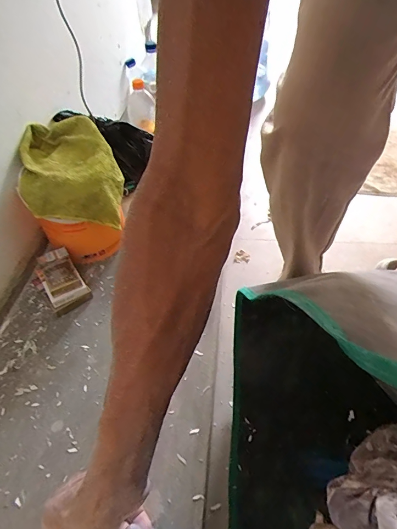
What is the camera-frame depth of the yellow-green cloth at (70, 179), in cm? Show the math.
Edges: (74, 116), (74, 221)
Real size across the line of sight ≈ 18.8 cm
Size in pixels = 221 - 116 = 105 px
Focal length ≈ 350 px
Depth = focal length × real size / size in pixels = 350 × 18.8 / 105 = 62.7 cm
